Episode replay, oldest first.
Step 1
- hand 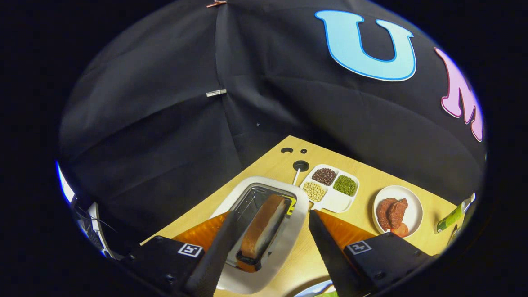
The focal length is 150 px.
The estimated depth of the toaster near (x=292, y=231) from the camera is 5.8 in.
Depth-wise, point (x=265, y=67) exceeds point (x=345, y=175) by 6.1 in.
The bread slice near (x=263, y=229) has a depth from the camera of 4.5 in.
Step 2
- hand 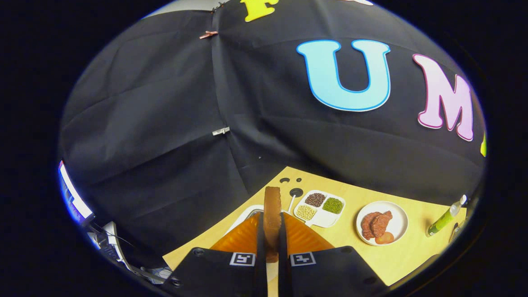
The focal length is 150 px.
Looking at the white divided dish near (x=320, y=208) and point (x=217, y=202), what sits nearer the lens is the white divided dish near (x=320, y=208).
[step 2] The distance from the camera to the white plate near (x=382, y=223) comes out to 10.8 in.
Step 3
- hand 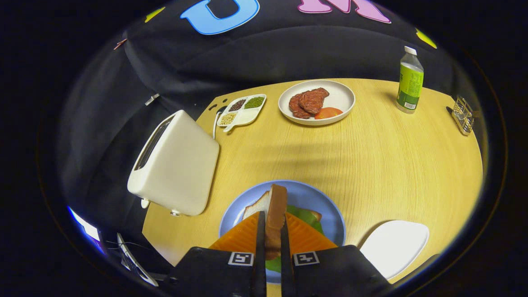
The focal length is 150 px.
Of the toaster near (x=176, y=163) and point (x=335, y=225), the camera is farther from the toaster near (x=176, y=163).
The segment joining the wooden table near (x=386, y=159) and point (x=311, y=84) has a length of 12.6 in.
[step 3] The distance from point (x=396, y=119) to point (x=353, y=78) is 9.6 in.
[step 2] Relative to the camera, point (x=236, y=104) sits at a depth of 30.6 in.
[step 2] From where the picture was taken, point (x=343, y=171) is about 21.8 in away.
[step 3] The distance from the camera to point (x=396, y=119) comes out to 9.1 in.
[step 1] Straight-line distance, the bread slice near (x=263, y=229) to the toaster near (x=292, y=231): 2.2 in.
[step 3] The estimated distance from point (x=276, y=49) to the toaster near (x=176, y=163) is 20.3 in.
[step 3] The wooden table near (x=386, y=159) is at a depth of 7.7 in.
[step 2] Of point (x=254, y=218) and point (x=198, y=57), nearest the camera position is point (x=254, y=218).
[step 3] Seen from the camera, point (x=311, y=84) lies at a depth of 15.3 in.
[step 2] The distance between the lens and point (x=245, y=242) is 3.2 in.
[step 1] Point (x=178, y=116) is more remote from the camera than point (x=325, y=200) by 9.3 in.
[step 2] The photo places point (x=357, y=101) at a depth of 15.5 in.
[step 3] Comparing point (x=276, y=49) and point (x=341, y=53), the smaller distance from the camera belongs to point (x=341, y=53).
